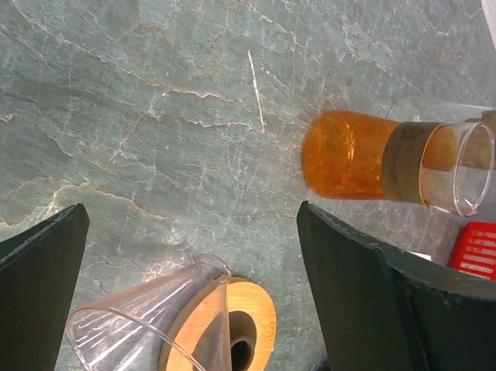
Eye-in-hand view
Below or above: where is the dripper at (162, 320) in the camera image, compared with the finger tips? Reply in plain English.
The dripper at (162, 320) appears below the finger tips in the camera image.
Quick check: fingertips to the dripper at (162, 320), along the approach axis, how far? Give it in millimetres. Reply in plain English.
In the pointing direction, the distance still to close between the jaws and the dripper at (162, 320) is 8 mm.
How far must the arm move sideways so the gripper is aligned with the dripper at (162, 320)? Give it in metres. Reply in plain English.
The left/right gap between the gripper fingers and the dripper at (162, 320) measures 0.025 m left.
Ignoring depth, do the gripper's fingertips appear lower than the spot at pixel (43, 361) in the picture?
No.
